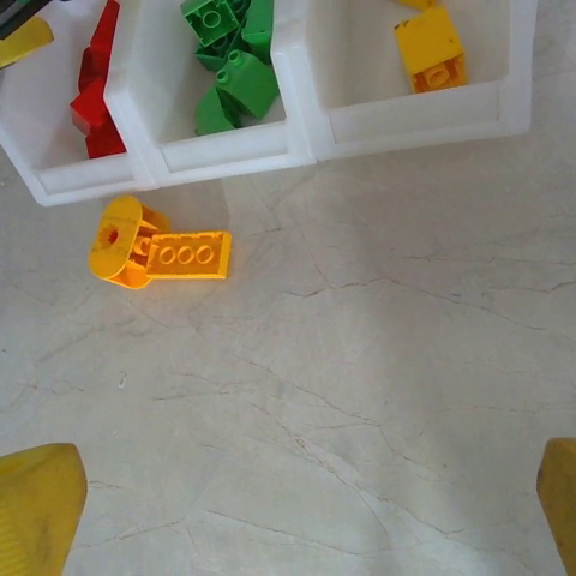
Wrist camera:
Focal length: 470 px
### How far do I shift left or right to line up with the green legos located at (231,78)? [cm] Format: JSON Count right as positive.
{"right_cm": -5.3}

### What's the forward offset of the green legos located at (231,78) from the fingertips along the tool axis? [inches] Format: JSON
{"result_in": 11.4}

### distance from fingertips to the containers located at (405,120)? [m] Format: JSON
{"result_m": 0.219}

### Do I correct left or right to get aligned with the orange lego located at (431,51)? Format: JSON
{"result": "right"}

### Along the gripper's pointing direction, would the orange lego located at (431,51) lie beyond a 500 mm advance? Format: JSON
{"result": false}

